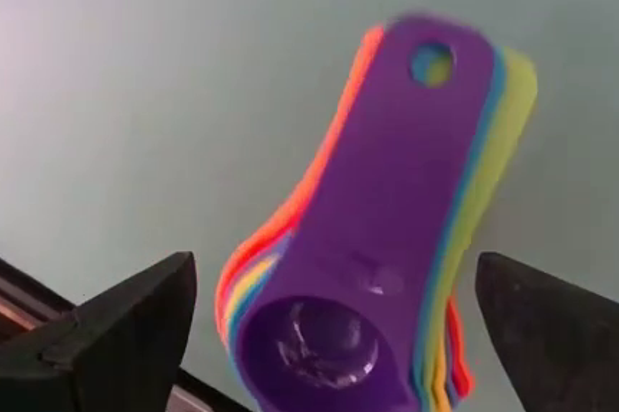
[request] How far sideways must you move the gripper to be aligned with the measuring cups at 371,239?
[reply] right by 11 mm
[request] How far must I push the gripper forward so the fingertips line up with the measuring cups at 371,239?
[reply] 22 mm
